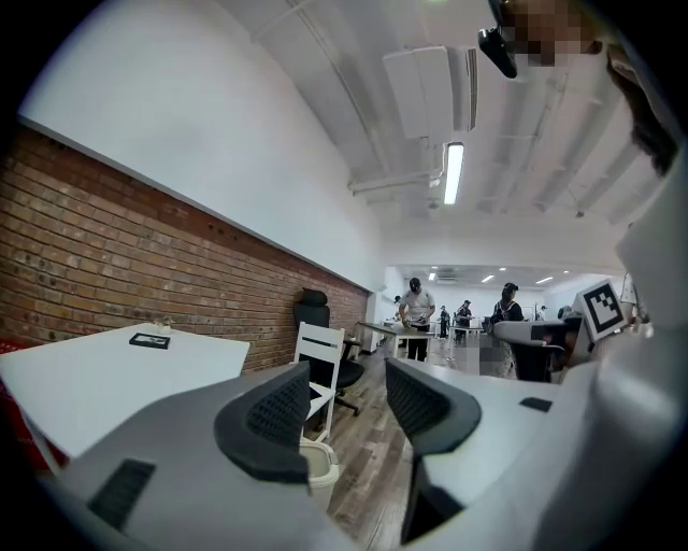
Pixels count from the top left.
The camera sees the point at <353, 222> at a depth of 2.4 metres.
The estimated distance from the point at <337, 331> to the point at <380, 381> is 1.5 metres.
Along the camera's viewing axis, the point at <460, 196> is 2.5 metres out.
The point at <259, 279> sits 1.2 metres from the camera.
The distance between the lens and the point at <378, 420> is 1.2 metres.
